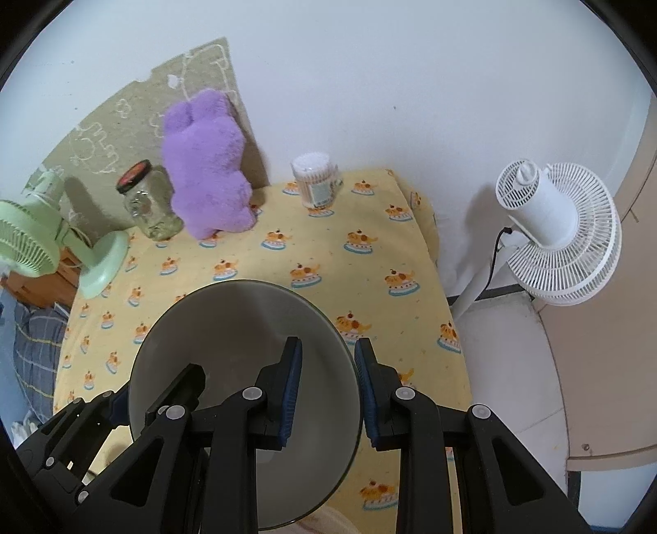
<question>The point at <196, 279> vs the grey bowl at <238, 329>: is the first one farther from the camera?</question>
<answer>Yes.</answer>
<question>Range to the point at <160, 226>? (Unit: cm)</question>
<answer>35.9 cm, roughly.</answer>
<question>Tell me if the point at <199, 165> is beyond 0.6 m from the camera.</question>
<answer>No.</answer>
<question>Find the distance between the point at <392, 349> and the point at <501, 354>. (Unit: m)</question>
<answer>It comes to 0.940 m.</answer>
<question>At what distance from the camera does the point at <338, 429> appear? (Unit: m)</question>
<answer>That's 0.098 m.</answer>
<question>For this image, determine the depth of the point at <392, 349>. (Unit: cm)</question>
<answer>Somewhere near 24.9 cm.</answer>
